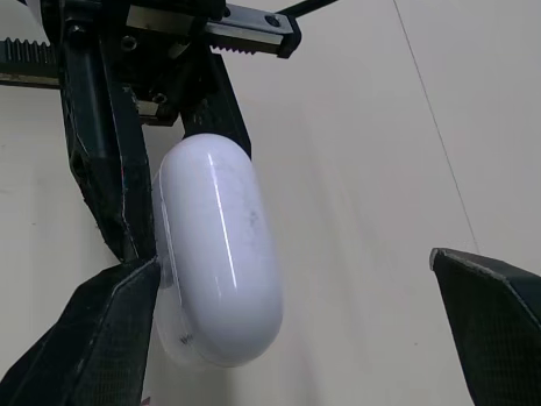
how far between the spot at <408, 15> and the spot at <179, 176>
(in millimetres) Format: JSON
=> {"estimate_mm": 402}
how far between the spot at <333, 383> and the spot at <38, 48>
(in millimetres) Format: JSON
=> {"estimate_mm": 203}
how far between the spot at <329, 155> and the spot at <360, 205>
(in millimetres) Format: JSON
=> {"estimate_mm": 41}
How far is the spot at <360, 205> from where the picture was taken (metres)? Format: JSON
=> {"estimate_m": 0.304}
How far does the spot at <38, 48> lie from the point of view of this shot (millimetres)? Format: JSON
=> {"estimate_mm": 139}
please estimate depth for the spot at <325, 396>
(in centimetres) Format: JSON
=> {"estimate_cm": 23.1}
